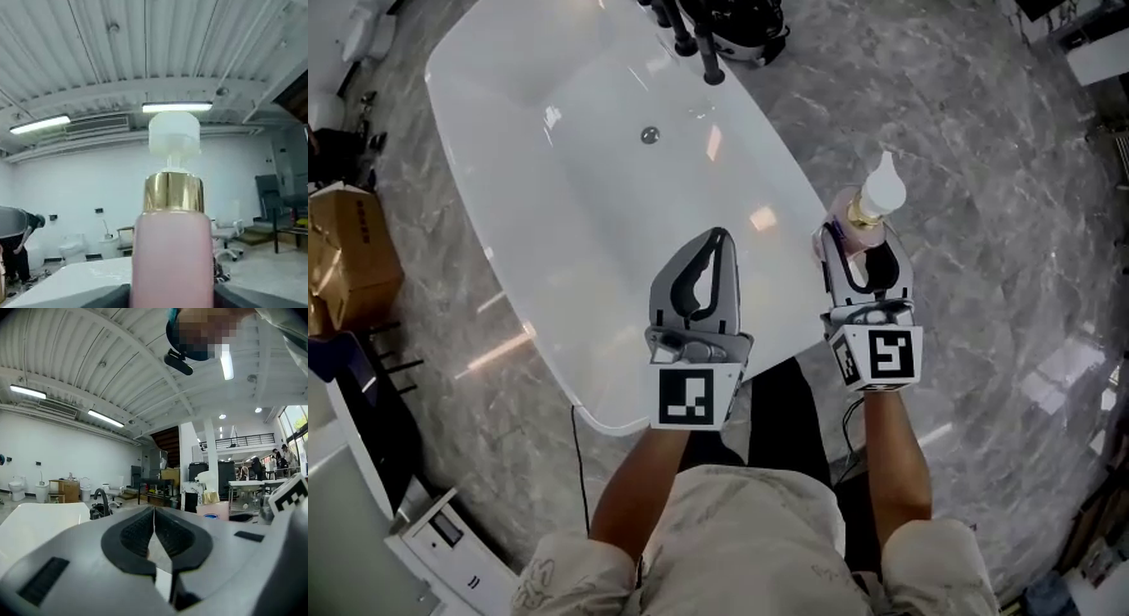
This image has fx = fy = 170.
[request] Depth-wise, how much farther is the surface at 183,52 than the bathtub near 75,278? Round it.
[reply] 5 feet
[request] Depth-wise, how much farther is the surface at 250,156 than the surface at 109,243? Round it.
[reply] 4 feet
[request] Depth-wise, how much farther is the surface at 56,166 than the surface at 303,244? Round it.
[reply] 8 feet
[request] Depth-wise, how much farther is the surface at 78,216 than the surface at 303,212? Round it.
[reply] 6 feet
